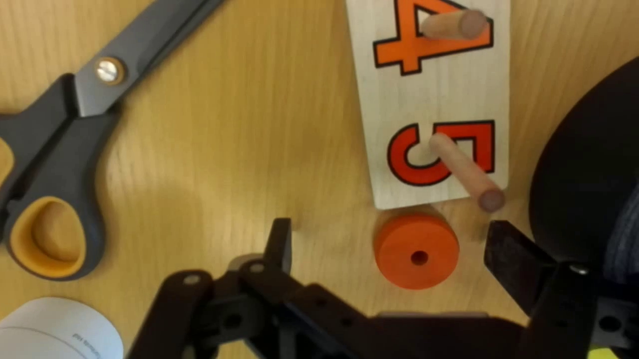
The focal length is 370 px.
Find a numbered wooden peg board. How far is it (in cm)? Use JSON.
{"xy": [433, 85], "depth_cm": 13.1}
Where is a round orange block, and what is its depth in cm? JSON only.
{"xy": [416, 240], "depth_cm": 15.6}
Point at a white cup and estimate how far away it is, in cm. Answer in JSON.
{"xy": [54, 329], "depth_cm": 16.5}
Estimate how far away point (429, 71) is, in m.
0.129
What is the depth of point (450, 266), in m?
0.160
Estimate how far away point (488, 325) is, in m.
0.093
